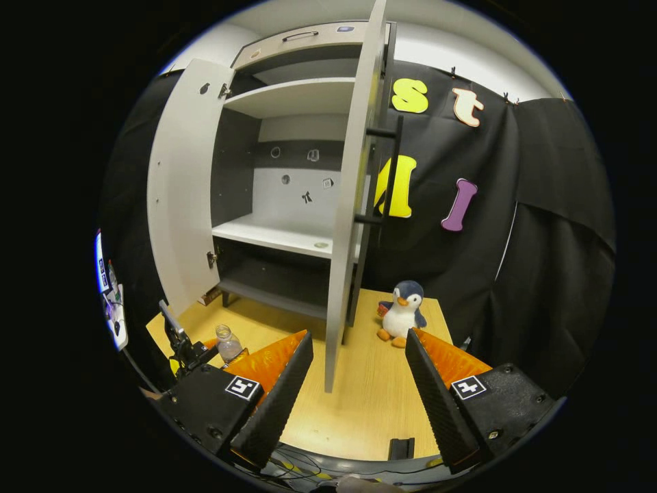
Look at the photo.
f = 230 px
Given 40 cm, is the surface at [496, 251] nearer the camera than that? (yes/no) No.
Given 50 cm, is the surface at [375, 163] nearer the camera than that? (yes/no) Yes.
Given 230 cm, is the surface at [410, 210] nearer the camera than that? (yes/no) Yes.
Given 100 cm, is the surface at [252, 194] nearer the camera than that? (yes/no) Yes.
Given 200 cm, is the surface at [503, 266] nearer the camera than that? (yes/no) Yes.
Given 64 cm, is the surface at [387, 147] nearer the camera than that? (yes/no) No.
